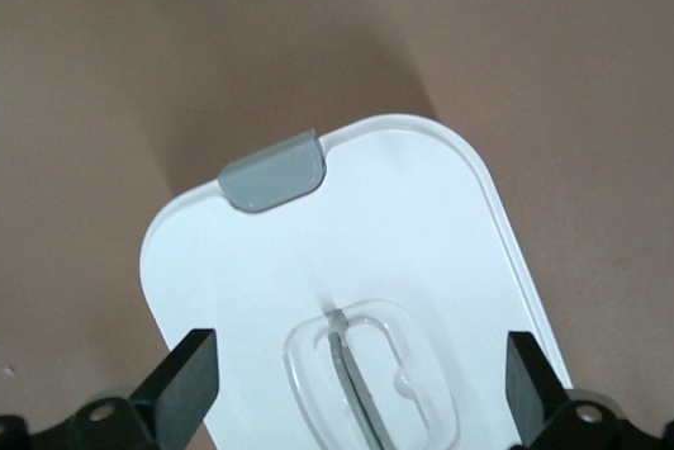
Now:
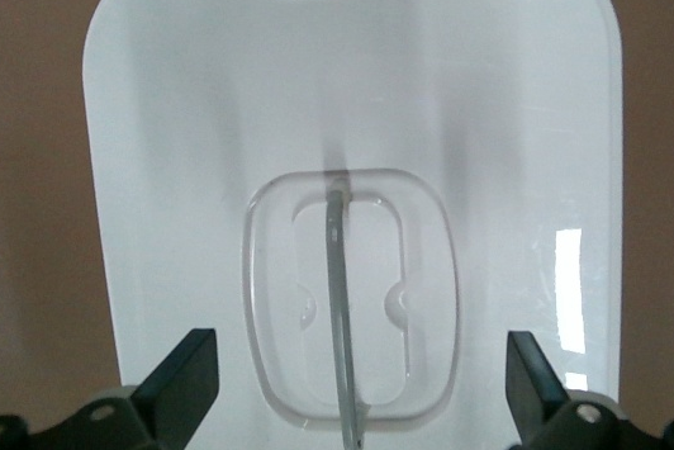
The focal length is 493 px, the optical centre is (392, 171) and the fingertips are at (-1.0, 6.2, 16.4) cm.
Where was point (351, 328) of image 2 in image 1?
[377, 408]
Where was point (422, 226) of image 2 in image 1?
[401, 326]
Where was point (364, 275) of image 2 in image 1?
[373, 371]
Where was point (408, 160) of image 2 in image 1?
[375, 291]
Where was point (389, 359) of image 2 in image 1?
[411, 420]
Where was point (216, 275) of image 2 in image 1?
[277, 399]
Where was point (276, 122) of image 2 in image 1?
[282, 293]
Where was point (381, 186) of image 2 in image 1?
[366, 310]
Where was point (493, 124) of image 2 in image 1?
[422, 252]
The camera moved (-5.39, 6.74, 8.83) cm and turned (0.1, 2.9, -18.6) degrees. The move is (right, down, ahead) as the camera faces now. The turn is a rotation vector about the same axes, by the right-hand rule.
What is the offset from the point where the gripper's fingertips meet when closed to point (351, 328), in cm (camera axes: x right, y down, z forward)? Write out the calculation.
In image 1: (377, 408)
Lens distortion: small
With the camera's turn undone = (377, 408) rotated by (-0.1, -2.9, 18.6) degrees = (277, 389)
Shift in x = 277 - 351 = -74 px
Pixels from centre = 277 - 392 = -115 px
Depth = (focal length * move right - pixels from centre * move ahead) / shift = (493 * (-5.39) - (-115) * 8.83) / (-74) = (-2657.27 - (-1015.45)) / (-74) = -1641.82 / (-74) = 22.2 cm
Right of the camera = (x - centre x) * depth / focal length = (351 - 392) * 22.2 / 493 = -1.8 cm
Down from the camera = (y - centre y) * depth / focal length = (328 - 171) * 22.2 / 493 = 7.1 cm
Offset = (right, down, depth) - fingertips = (-1.8, 7.1, 22.2) - (-1.0, 6.2, 16.4) = (-0.8, 0.9, 5.8) cm
Would the fingertips close on that exact spot? no
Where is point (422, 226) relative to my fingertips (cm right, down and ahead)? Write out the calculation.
In image 1: (401, 326)
Lens distortion: small
With the camera's turn undone = (401, 326) rotated by (-0.1, -2.9, 18.6) degrees = (326, 318)
Shift in x = 326 - 422 = -96 px
Pixels from centre = 326 - 392 = -66 px
Depth = (focal length * move right - pixels from centre * move ahead) / shift = (493 * (-5.39) - (-66) * 8.83) / (-96) = (-2657.27 - (-582.78)) / (-96) = -2074.49 / (-96) = 21.6 cm
Right of the camera = (x - centre x) * depth / focal length = (422 - 392) * 21.6 / 493 = 1.3 cm
Down from the camera = (y - centre y) * depth / focal length = (226 - 171) * 21.6 / 493 = 2.4 cm
Offset = (right, down, depth) - fingertips = (1.3, 2.4, 21.6) - (-1.0, 6.2, 16.4) = (2.3, -3.8, 5.2) cm
Would the fingertips close on that exact spot? no
